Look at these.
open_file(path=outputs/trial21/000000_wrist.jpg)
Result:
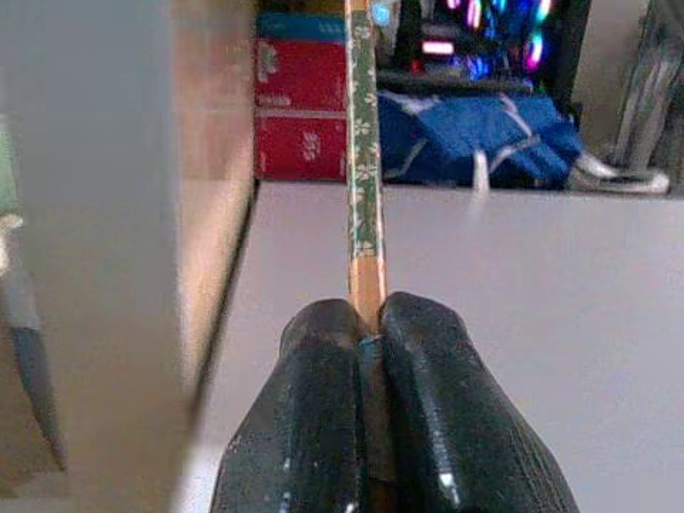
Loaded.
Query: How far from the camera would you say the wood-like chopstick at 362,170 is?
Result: about 4.6 inches
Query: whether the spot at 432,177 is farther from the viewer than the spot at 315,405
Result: yes
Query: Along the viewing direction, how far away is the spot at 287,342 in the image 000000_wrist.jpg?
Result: about 3.5 inches
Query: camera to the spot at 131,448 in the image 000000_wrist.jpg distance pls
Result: about 15.7 inches
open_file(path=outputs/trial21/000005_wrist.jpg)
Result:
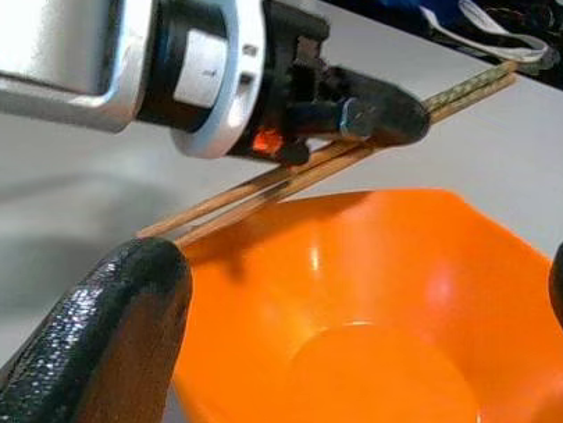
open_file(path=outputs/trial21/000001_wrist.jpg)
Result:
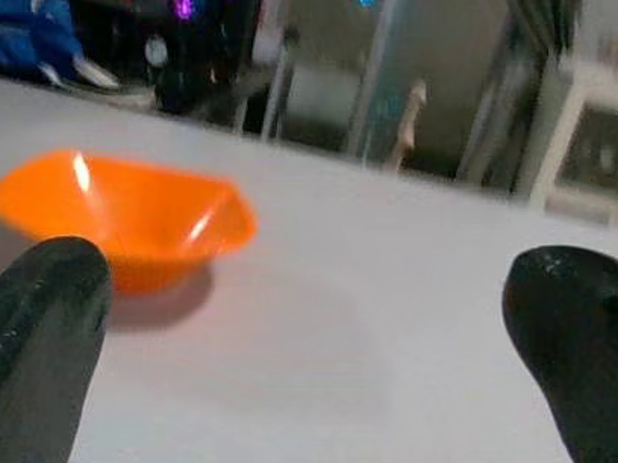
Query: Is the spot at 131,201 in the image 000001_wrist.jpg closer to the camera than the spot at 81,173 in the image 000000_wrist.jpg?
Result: no
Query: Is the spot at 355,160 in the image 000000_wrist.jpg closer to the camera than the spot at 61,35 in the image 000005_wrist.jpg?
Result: yes
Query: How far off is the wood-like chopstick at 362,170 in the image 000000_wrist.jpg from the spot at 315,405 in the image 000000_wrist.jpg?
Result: about 2.4 inches
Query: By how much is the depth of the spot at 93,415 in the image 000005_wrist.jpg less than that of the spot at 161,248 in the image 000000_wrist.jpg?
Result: 10.9 inches
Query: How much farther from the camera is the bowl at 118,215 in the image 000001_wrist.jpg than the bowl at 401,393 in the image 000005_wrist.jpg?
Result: 8.6 inches
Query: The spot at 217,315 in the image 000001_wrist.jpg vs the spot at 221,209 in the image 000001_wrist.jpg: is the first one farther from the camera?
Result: no
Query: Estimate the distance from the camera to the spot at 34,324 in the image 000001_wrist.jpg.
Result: about 2.7 inches
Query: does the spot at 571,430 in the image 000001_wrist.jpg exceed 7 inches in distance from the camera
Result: no
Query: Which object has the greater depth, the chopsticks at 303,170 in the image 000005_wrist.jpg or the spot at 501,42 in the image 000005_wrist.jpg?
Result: the spot at 501,42 in the image 000005_wrist.jpg
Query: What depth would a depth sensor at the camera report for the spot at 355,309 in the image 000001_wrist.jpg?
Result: about 17.5 inches
